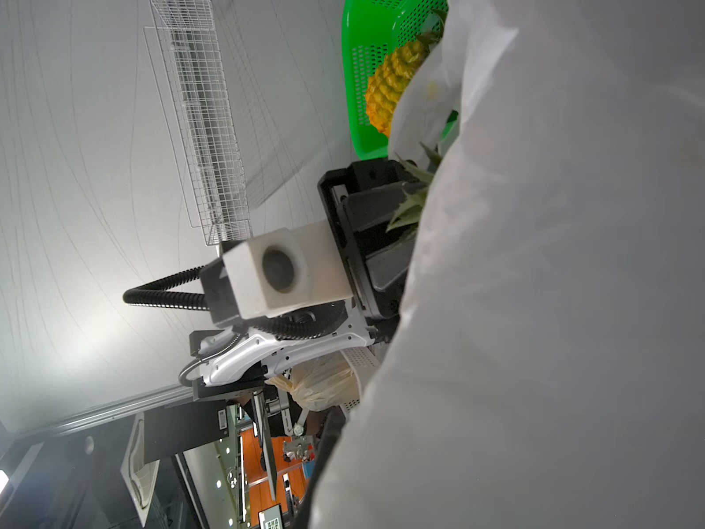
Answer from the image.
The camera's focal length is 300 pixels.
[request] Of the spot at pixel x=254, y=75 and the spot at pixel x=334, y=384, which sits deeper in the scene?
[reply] the spot at pixel x=334, y=384
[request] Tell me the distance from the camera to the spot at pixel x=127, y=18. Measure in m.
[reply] roughly 0.519 m
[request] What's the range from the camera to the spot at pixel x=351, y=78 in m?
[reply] roughly 0.565 m
